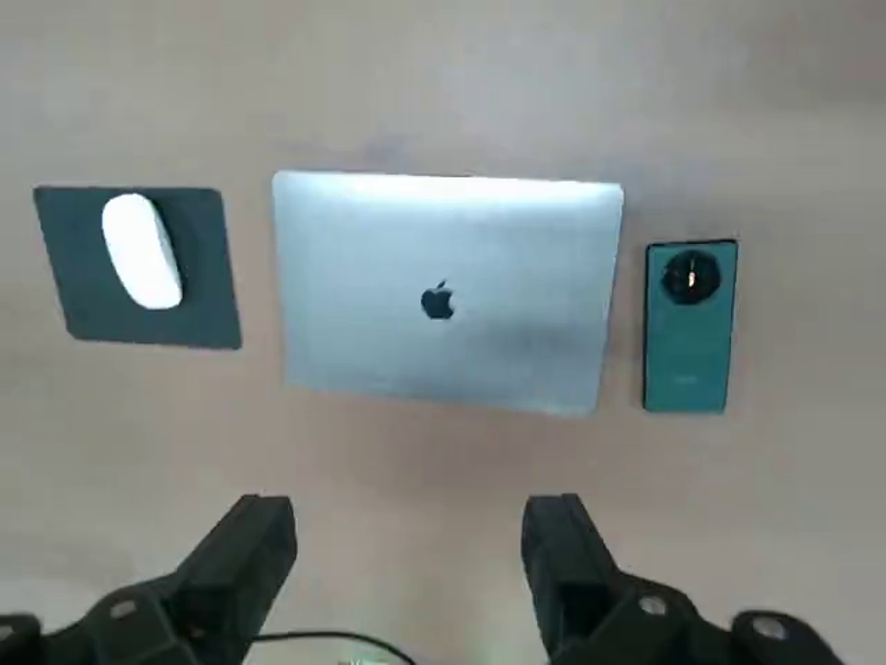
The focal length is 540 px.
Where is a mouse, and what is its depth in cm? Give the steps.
Location: (143, 250)
Opposite edges: (124, 194), (157, 310)
Size in pixels = √((157 - 124)² + (310 - 194)²) = 121 px
Real size ≈ 11.4 cm
Distance = focal length · real size / size in pixels = 540 · 11.4 / 121 = 50.9 cm
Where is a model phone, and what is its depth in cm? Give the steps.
Location: (688, 327)
Opposite edges: (644, 325), (733, 327)
Size in pixels = √((733 - 644)² + (327 - 325)²) = 89 px
Real size ≈ 7.3 cm
Distance = focal length · real size / size in pixels = 540 · 7.3 / 89 = 44.3 cm
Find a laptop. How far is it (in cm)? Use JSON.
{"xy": [443, 290], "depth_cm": 48.9}
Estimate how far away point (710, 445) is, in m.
0.504
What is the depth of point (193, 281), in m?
0.539
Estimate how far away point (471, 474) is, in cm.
56.0
